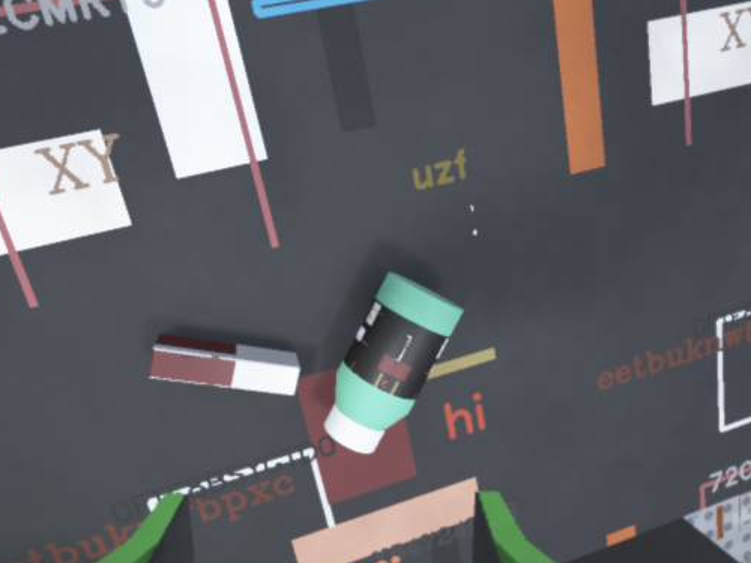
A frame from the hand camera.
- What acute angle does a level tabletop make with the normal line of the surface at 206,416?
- Around 90°.
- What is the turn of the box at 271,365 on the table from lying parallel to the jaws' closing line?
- Around 14°.
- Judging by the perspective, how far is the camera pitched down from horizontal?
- Around 71°.
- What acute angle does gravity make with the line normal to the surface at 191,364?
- Around 0°.
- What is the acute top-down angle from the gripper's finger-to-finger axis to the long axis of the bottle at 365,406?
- Around 62°.
